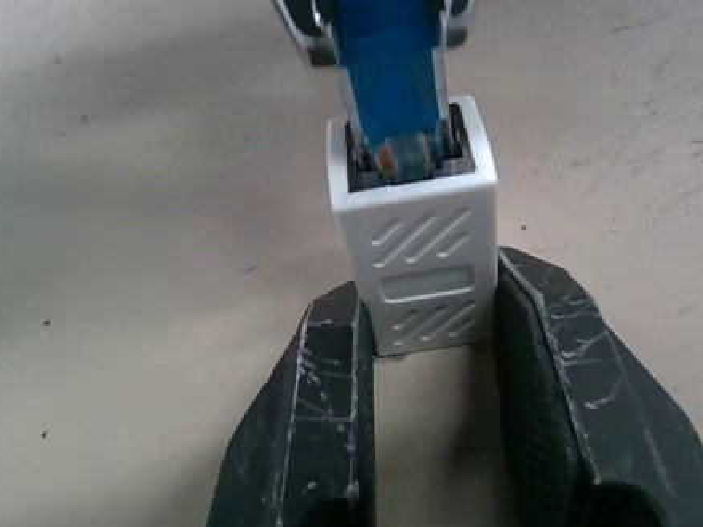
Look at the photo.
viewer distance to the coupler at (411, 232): 3 in.
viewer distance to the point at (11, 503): 4 in.
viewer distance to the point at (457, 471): 3 in.
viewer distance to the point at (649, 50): 5 in.
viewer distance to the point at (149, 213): 5 in.
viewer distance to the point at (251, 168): 5 in.
